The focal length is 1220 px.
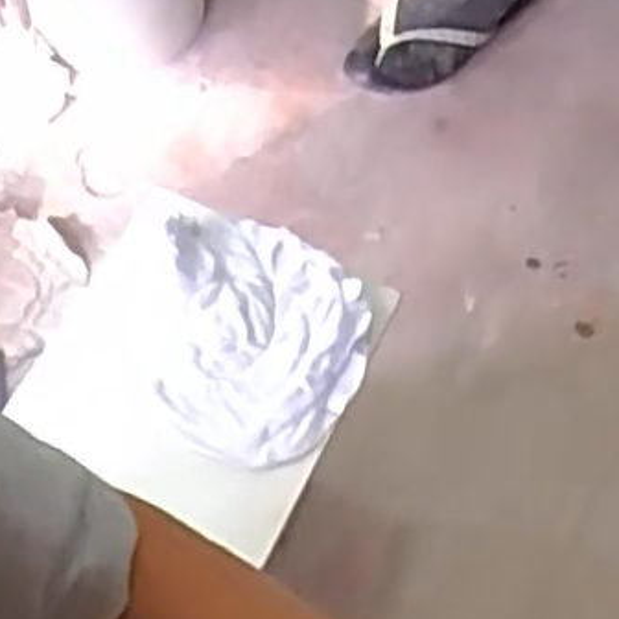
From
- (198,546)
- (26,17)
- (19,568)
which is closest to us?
(19,568)

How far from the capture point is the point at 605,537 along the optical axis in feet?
3.886

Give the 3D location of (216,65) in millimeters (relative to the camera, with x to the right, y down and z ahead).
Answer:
(-111, -293, 1450)

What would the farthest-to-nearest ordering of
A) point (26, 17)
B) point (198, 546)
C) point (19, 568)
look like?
point (26, 17)
point (198, 546)
point (19, 568)

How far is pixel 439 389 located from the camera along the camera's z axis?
1249 mm

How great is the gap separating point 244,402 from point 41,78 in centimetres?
73.6

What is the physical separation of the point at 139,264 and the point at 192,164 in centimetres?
16.8

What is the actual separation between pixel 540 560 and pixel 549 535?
1.03 inches

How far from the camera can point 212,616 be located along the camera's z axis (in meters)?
0.386

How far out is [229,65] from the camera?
4.757 ft

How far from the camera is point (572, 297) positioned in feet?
4.251

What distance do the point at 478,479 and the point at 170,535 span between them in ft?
2.755

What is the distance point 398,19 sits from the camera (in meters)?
1.446

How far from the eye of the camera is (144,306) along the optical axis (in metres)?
1.248

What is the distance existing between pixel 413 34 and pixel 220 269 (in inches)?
26.07

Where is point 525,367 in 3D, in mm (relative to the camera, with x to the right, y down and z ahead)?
(210, 55, 1259)

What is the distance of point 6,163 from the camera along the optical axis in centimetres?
137.0

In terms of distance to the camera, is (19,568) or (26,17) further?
(26,17)

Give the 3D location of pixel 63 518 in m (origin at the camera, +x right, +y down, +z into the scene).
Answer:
(-0.074, 0.062, 0.365)

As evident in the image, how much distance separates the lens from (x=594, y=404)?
1257 mm

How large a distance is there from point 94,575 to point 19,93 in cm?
113.6

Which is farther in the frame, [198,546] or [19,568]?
[198,546]
